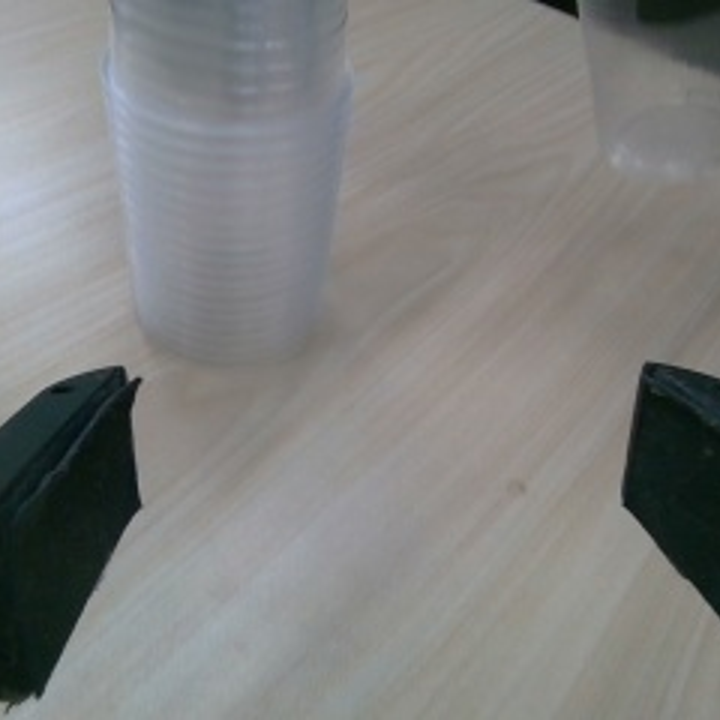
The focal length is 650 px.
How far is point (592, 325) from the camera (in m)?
0.268
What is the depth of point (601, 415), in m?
0.236
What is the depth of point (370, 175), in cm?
32.1
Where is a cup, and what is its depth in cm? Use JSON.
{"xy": [226, 82], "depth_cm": 15.6}
